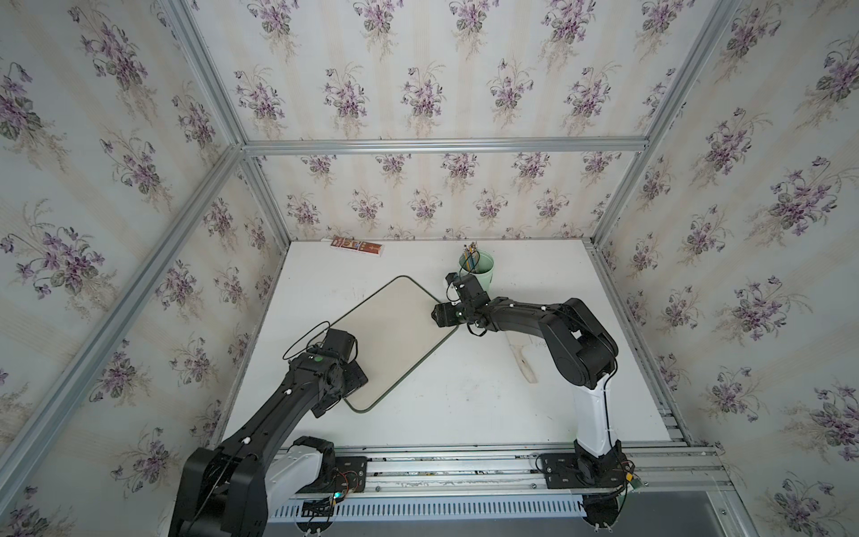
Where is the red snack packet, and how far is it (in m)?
(338, 242), 1.205 m
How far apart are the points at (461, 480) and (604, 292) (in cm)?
74.0
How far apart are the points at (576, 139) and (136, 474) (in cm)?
132.8
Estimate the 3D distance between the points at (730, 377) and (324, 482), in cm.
93.7
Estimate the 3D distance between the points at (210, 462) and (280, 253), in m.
0.927
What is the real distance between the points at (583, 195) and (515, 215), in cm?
23.7
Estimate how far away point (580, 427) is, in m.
0.643
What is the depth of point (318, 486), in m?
0.674
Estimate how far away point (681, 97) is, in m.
0.856
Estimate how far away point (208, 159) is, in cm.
84.8
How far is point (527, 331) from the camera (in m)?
0.648
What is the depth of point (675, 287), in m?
0.919
